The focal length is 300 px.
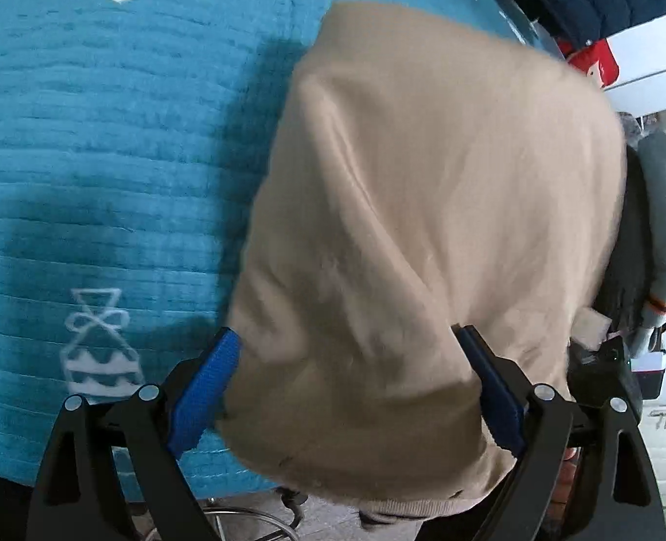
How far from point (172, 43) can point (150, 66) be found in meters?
0.023

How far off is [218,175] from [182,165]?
0.79 inches

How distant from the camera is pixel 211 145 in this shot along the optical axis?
5.40 inches

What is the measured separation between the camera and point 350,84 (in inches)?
4.06

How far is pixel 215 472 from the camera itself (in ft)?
0.406

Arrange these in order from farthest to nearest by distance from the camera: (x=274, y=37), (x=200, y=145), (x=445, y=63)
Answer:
(x=274, y=37) > (x=200, y=145) > (x=445, y=63)

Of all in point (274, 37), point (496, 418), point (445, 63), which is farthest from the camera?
point (274, 37)

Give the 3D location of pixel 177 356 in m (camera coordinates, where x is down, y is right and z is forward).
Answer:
(0.040, -0.072, 0.121)

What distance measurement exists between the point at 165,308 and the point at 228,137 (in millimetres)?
94

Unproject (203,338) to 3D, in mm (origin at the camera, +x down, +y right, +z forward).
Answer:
(33, -61, 129)

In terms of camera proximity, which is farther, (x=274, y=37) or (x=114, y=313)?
(x=274, y=37)

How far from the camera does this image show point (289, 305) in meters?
0.115

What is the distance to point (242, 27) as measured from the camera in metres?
0.146

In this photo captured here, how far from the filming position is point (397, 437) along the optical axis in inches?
3.58

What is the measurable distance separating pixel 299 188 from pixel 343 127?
0.097ft

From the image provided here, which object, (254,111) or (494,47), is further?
(254,111)

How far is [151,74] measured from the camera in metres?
0.117

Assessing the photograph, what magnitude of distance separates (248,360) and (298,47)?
8.00 inches

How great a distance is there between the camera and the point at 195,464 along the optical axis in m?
0.118

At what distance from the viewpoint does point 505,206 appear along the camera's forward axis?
0.380 feet

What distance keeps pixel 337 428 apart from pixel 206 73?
19.2cm

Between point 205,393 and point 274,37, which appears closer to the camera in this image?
point 205,393

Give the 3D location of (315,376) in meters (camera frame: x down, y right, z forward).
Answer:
(0.041, -0.007, 0.110)
